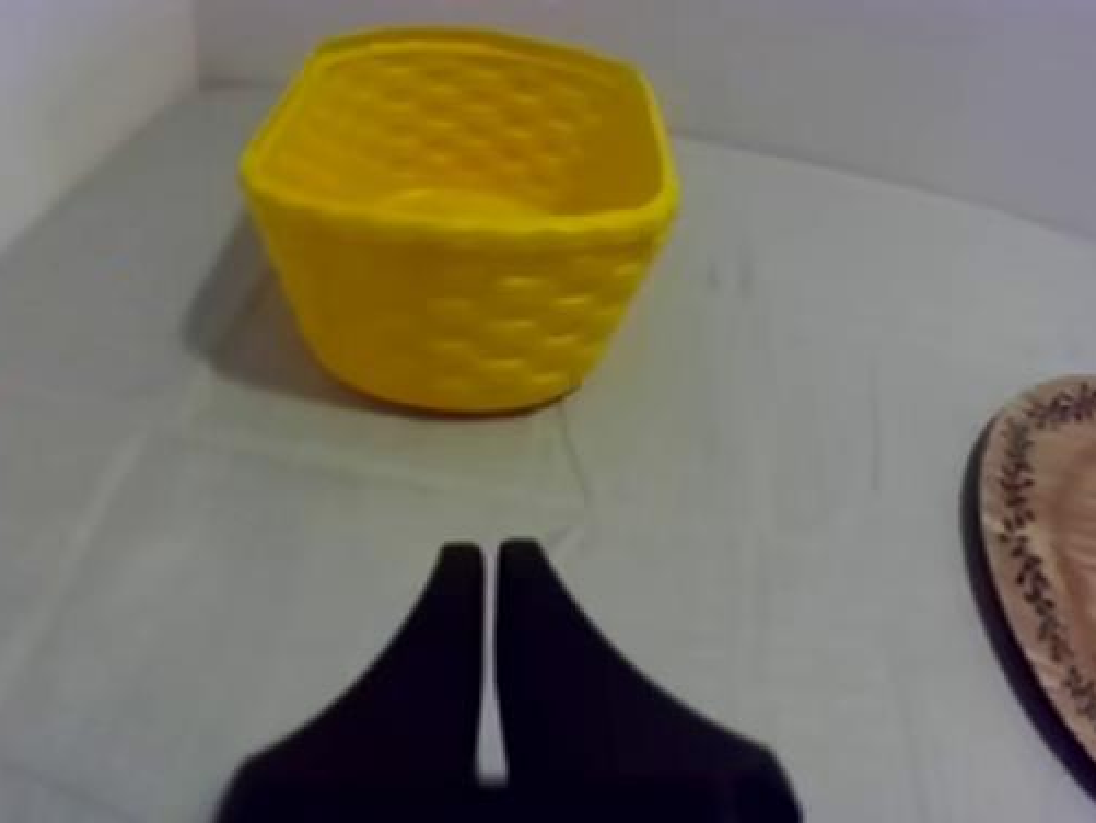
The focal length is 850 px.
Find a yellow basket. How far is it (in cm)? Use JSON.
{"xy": [467, 329], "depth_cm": 36.0}
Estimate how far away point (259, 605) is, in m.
0.332
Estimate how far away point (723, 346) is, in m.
0.473
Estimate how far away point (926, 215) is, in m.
0.607
